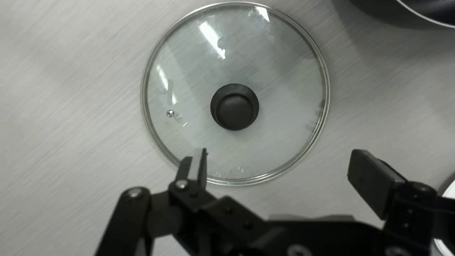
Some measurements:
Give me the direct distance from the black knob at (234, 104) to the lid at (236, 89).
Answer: Best guess: 2.1 centimetres.
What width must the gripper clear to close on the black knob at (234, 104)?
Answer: Maybe 5.6 centimetres.
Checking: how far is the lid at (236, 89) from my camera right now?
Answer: 30.2 centimetres, roughly.
